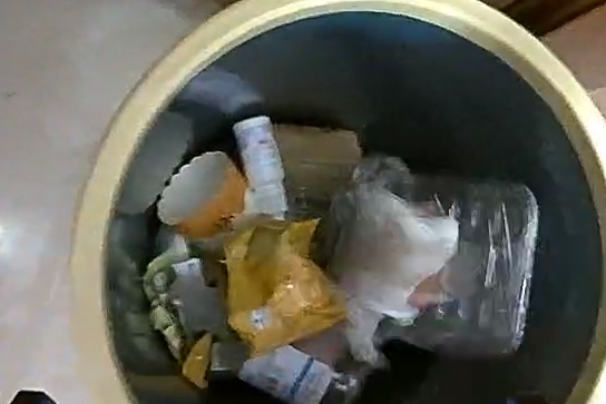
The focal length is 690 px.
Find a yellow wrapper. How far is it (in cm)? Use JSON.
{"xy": [277, 297], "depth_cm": 34.2}
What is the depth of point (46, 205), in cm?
42.4
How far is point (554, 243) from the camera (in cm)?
31.9
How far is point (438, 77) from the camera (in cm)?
32.4
